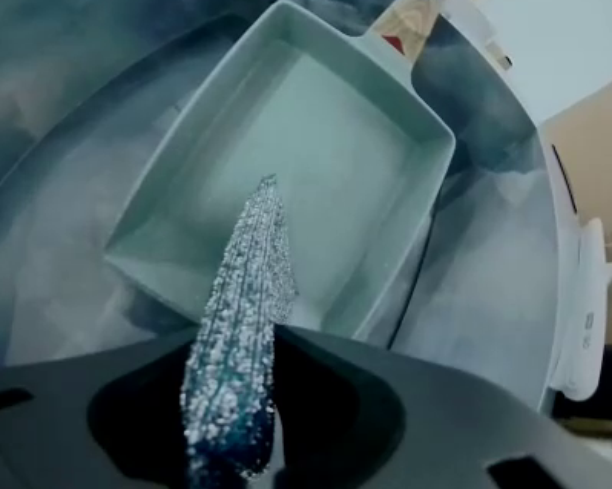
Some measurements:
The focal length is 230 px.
Point to the square pale-green pan.
=> (289, 135)
